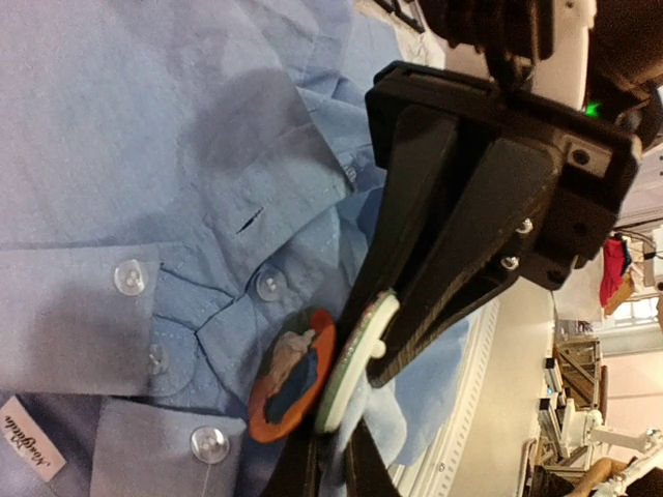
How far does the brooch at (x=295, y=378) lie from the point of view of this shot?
8.9 centimetres

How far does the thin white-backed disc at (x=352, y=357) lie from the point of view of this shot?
8.4 centimetres

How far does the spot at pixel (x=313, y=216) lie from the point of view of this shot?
13.1 centimetres

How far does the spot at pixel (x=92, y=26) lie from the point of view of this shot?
9.8 centimetres

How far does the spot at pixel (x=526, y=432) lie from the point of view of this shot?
56.1 centimetres

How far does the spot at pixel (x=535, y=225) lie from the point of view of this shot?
9.9 centimetres

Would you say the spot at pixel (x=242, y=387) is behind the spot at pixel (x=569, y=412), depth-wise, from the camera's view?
no

